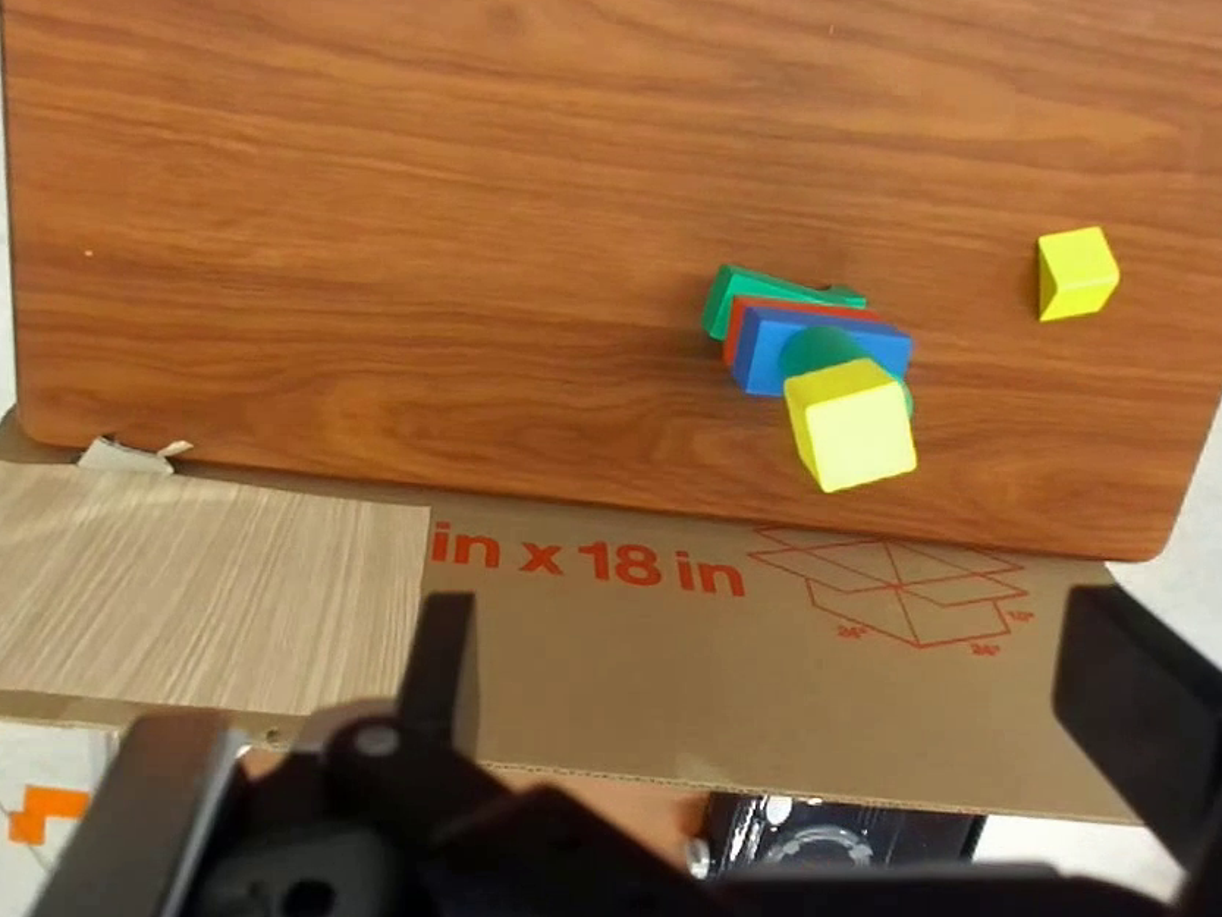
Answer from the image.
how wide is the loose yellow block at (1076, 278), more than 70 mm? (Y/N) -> N
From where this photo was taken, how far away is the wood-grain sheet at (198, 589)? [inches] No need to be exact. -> about 19 in
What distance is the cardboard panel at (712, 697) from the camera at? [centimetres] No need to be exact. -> about 48 cm
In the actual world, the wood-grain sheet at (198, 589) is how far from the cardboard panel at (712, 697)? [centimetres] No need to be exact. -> about 23 cm
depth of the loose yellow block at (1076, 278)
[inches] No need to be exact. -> about 20 in
